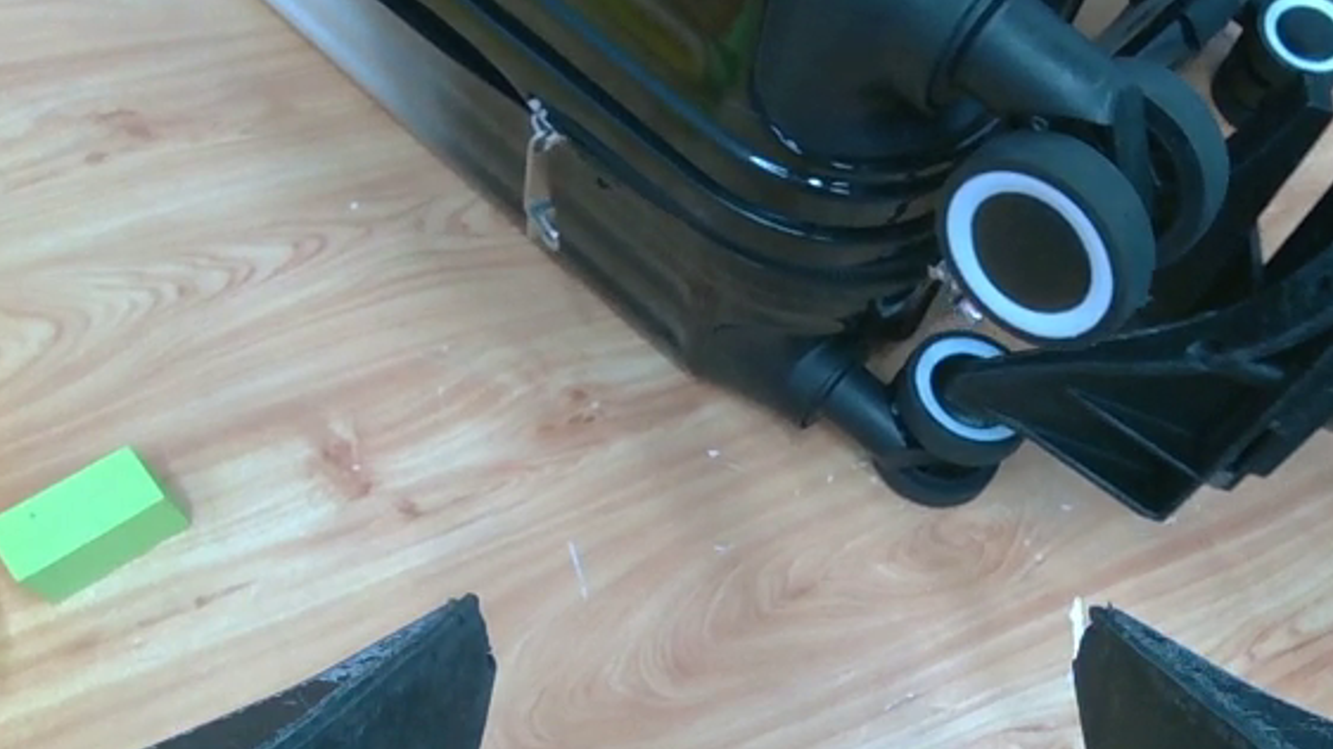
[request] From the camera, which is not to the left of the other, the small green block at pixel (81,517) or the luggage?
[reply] the luggage
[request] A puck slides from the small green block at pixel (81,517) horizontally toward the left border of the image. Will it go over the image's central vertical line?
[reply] no
